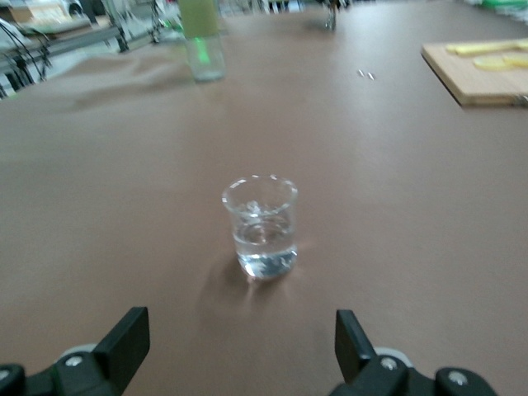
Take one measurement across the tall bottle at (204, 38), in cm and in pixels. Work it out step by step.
Actual size ≈ 6.7 cm
Opposite edges: (185, 42), (219, 36)
Size in the image = √((219 − 185)² + (42 − 36)²) = 35 px
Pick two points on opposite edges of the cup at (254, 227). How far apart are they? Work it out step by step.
Actual size ≈ 4.5 cm
Opposite edges: (232, 227), (294, 227)
Size in the image = 294 − 232 = 62 px
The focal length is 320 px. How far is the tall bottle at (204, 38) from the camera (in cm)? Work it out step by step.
Depth = focal length × actual size ÷ size in the image = 320 × 6.7 ÷ 35 = 61.3 cm
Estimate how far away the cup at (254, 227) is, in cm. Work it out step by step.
Depth = focal length × actual size ÷ size in the image = 320 × 4.5 ÷ 62 = 23.2 cm
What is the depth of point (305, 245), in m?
0.253
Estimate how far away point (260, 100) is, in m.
0.543
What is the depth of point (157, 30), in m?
1.117
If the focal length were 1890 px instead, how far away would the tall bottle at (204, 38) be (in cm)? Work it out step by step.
Depth = focal length × actual size ÷ size in the image = 1890 × 6.7 ÷ 35 = 361.8 cm
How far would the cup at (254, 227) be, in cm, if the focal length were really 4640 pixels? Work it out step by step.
Depth = focal length × actual size ÷ size in the image = 4640 × 4.5 ÷ 62 = 336.8 cm
